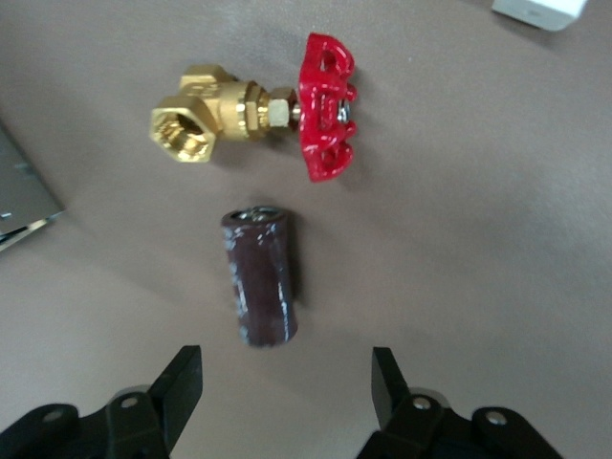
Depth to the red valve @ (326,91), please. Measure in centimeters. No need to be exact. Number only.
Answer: 12
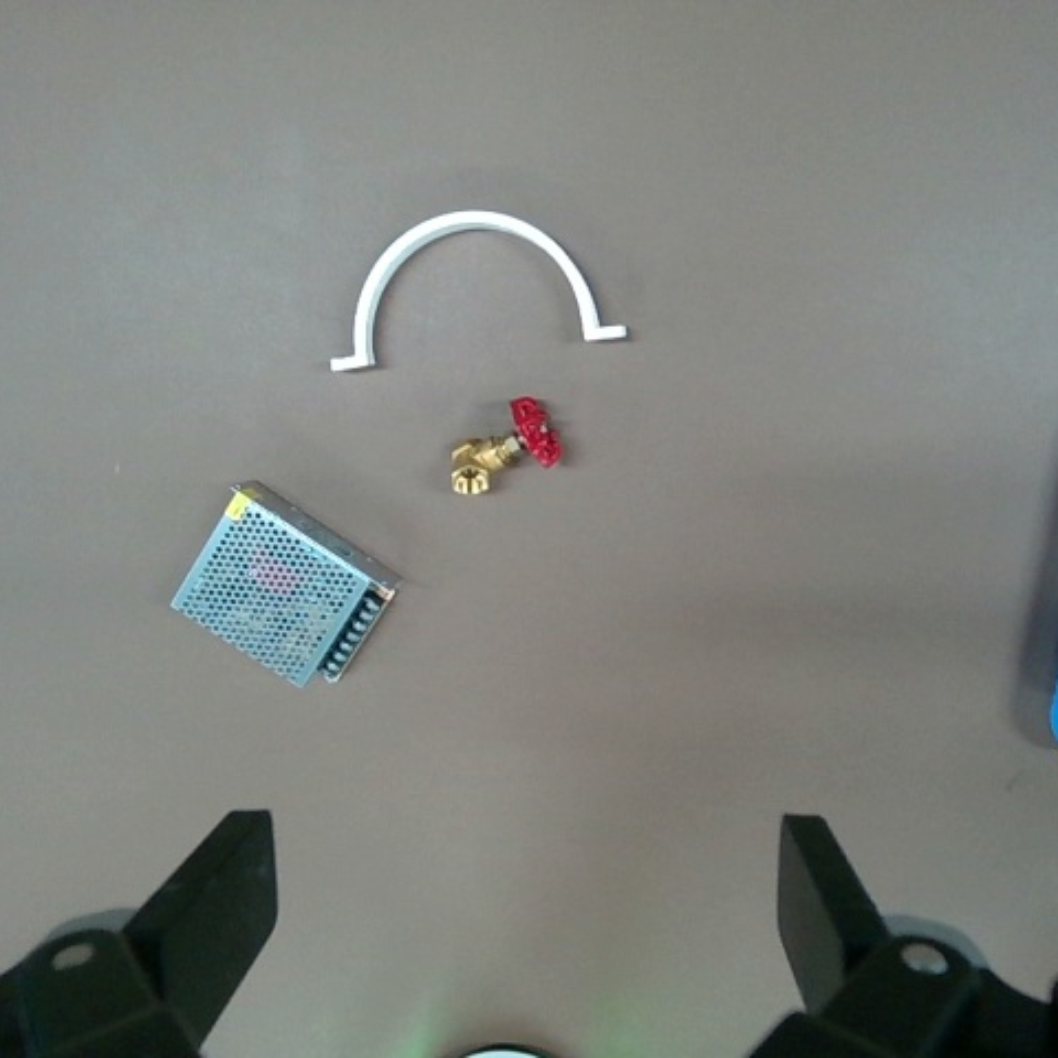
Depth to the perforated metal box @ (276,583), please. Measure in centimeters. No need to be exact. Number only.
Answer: 60
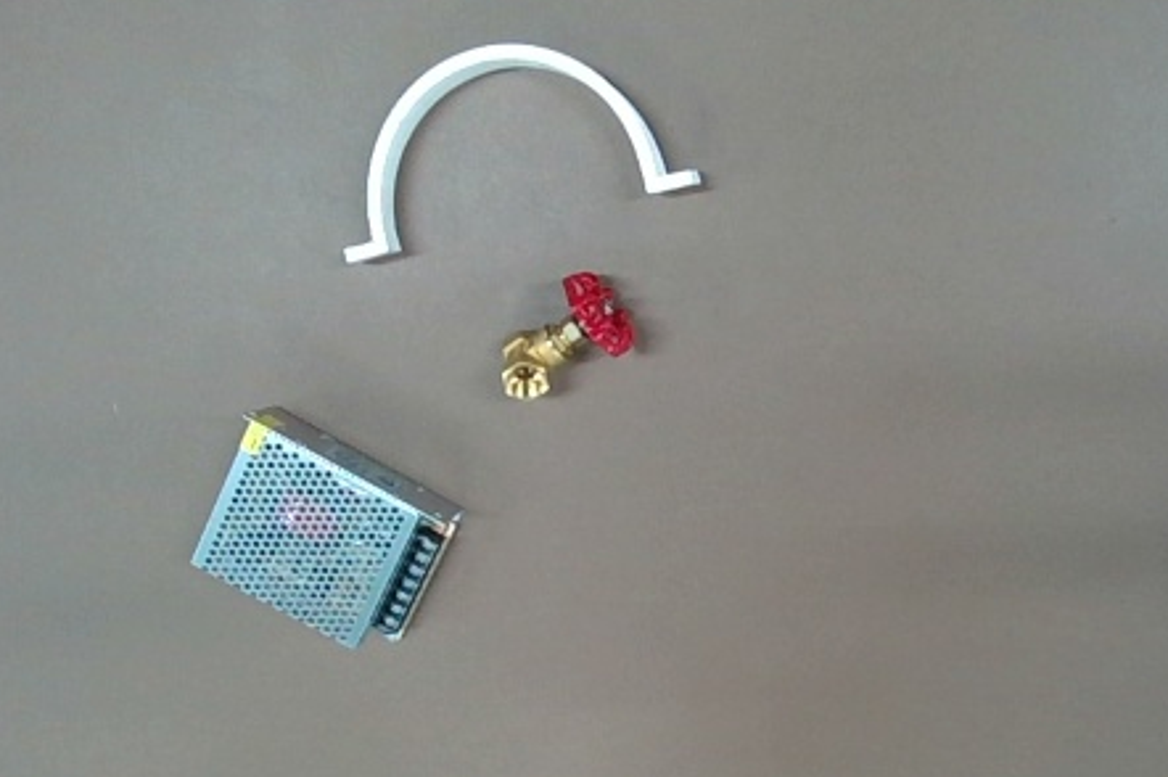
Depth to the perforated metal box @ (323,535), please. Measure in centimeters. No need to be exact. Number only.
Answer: 60
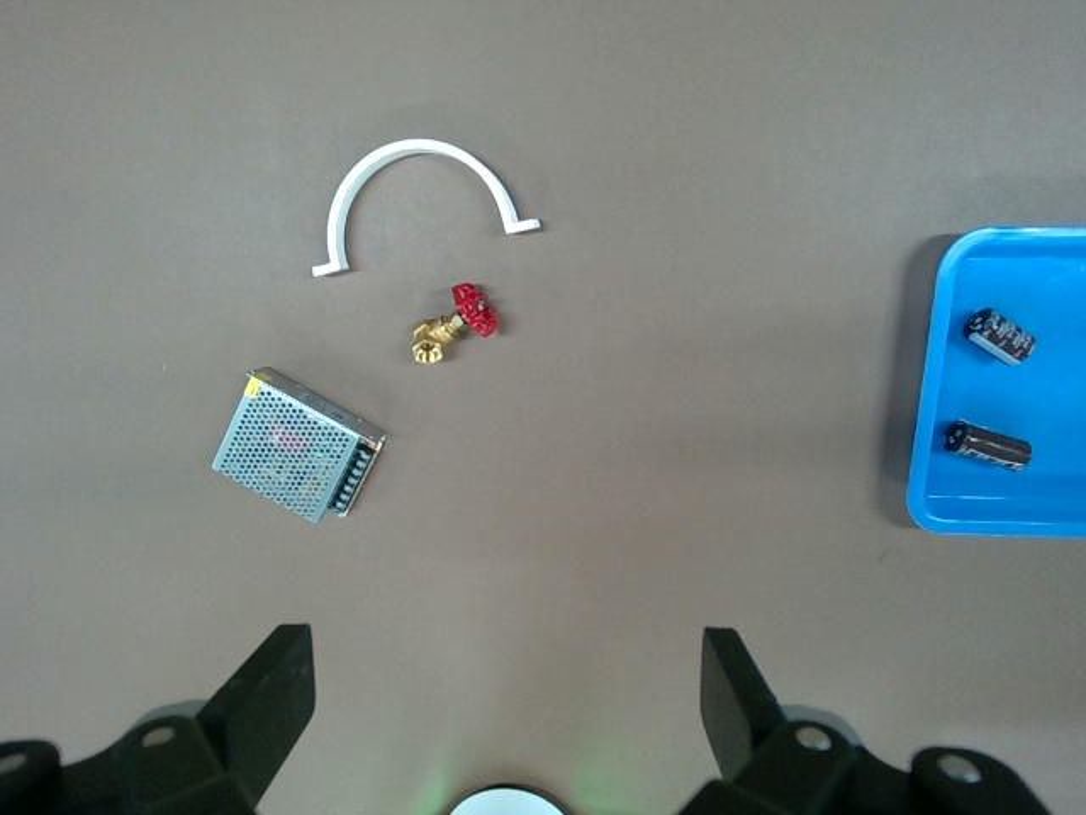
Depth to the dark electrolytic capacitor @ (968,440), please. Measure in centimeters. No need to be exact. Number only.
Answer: 56
